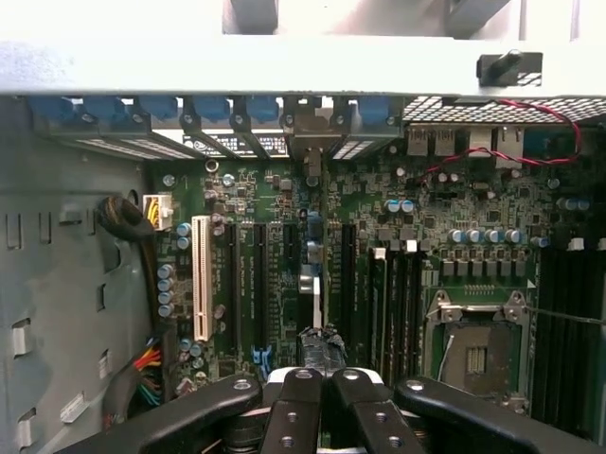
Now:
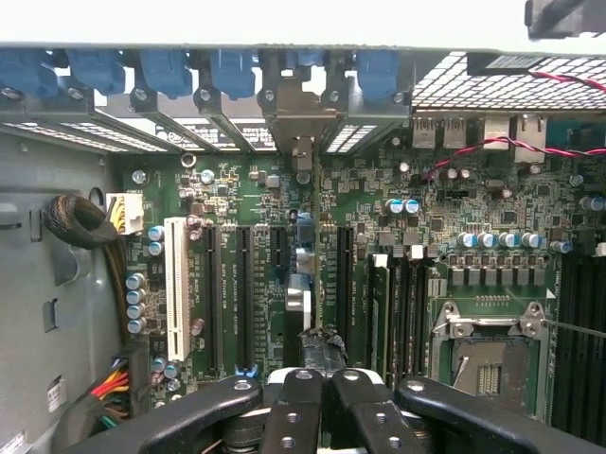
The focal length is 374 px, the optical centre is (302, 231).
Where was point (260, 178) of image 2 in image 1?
[275, 181]
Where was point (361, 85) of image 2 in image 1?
[360, 113]
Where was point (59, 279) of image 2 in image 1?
[107, 267]
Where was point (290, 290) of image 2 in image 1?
[302, 277]
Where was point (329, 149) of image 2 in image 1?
[334, 157]
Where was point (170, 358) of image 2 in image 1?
[196, 339]
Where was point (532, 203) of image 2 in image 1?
[514, 204]
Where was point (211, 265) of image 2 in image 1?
[232, 257]
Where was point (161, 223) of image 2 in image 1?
[188, 221]
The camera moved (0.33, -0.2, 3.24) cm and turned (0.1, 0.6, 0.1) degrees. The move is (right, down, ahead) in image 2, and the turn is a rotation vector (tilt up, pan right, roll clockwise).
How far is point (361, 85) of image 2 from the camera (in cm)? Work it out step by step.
Match in image 1: (360, 113)
Lens distortion: small
Without the rotation = (360, 113) rotated by (-0.1, -0.6, -0.1) degrees = (356, 114)
Disparity in y = 114 - 85 = 29 px
Pixels from centre = 114 - 231 = -117 px
Depth = (focal length * move down - pixels from centre * move ahead) / disparity = (374 * (-0.2) - (-117) * 3.24) / 29 = (-74.8 - (-379.08)) / 29 = 304.28 / 29 = 10.5 cm
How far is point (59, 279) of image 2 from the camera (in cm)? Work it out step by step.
Match in image 1: (107, 267)
Lens distortion: small
Without the rotation = (107, 267) rotated by (-0.1, -0.6, -0.1) degrees = (102, 268)
Disparity in x = 102 - 59 = 43 px
Pixels from centre = 102 - 302 = -200 px
Depth = (focal length * move right - pixels from centre * move ahead) / disparity = (374 * 0.33 - (-200) * 3.24) / 43 = (123.42 - (-648)) / 43 = 771.42 / 43 = 17.9 cm
